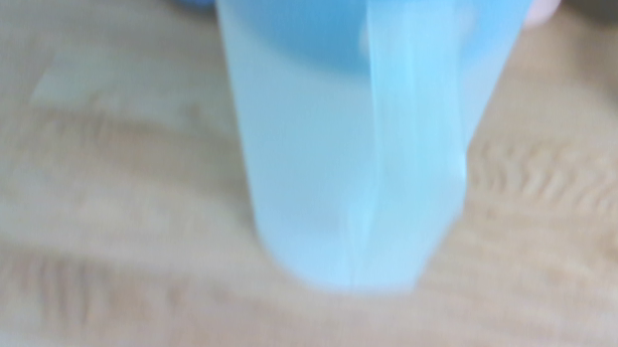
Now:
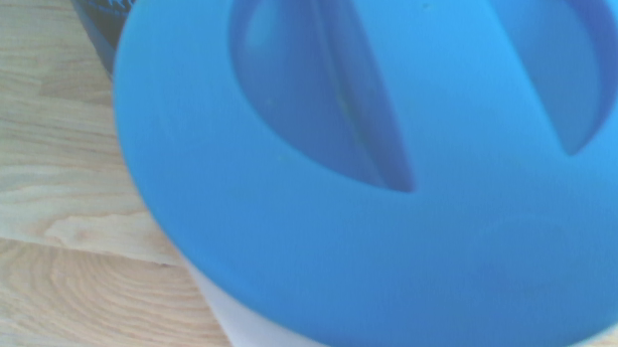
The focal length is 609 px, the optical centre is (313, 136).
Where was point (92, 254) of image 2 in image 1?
[132, 120]
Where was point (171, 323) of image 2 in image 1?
[197, 171]
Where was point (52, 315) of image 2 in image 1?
[99, 161]
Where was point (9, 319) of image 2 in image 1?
[63, 163]
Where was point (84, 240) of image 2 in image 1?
[125, 109]
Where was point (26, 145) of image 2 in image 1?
[77, 37]
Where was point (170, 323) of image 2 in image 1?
[196, 171]
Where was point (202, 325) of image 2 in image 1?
[222, 173]
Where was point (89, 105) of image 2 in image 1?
[129, 10]
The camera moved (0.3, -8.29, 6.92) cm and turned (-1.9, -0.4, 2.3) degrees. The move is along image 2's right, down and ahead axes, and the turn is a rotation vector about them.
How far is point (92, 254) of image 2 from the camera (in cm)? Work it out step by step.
In image 1: (132, 120)
Lens distortion: small
Without the rotation = (132, 120) rotated by (1.9, 0.4, -2.3) degrees = (135, 107)
Shift in y = 107 - 254 = -147 px
Pixels from centre = 107 - 136 = -29 px
Depth = (focal length * move down - pixels from centre * move ahead) / shift = (609 * (-8.29) - (-29) * 6.92) / (-147) = (-5048.61 - (-200.68)) / (-147) = -4847.93 / (-147) = 33.0 cm
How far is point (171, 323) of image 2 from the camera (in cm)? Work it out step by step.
In image 1: (197, 171)
Lens distortion: small
Without the rotation = (197, 171) rotated by (1.9, 0.4, -2.3) degrees = (203, 155)
Shift in y = 155 - 323 = -168 px
Pixels from centre = 155 - 136 = 19 px
Depth = (focal length * move down - pixels from centre * move ahead) / shift = (609 * (-8.29) - 19 * 6.92) / (-168) = (-5048.61 - 131.48) / (-168) = -5180.09 / (-168) = 30.8 cm
